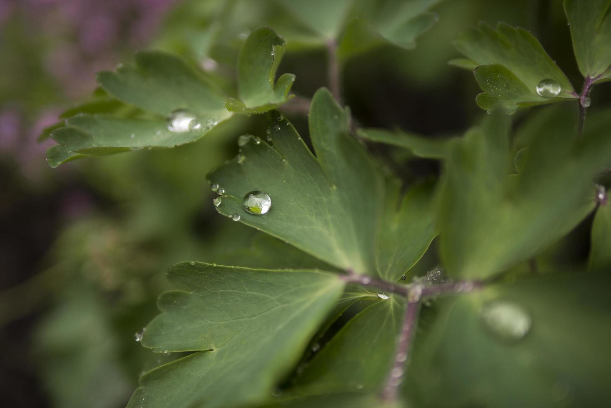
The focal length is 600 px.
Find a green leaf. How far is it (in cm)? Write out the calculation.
Position in the image: (312, 190)
Endpoints: (251, 140), (414, 262)
Size in the image = sqrt((414 - 251)**2 + (262 - 140)**2) = 204 px
True size ~ 2.3 cm
Distance from the camera = focal length * true size / size in the image = 600 * 2.3 / 204 = 6.8 cm
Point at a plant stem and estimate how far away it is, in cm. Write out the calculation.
Position in the image: (413, 287)
Endpoints: (342, 277), (480, 286)
Size in the image = sqrt((480 - 342)**2 + (286 - 277)**2) = 138 px
True size ~ 1.4 cm
Distance from the camera = focal length * true size / size in the image = 600 * 1.4 / 138 = 6.1 cm
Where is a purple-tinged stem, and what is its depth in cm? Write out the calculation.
Position in the image: (401, 352)
Endpoints: (388, 401), (416, 300)
Size in the image = sqrt((416 - 388)**2 + (401 - 300)**2) = 105 px
True size ~ 1.0 cm
Distance from the camera = focal length * true size / size in the image = 600 * 1.0 / 105 = 5.7 cm
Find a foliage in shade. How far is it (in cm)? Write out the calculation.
Position in the image: (509, 67)
Endpoints: (457, 39), (574, 98)
Size in the image = sqrt((574 - 457)**2 + (98 - 39)**2) = 131 px
True size ~ 1.6 cm
Distance from the camera = focal length * true size / size in the image = 600 * 1.6 / 131 = 7.3 cm
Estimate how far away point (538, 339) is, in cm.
5.5
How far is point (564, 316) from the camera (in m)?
0.055
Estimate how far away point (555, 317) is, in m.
0.055
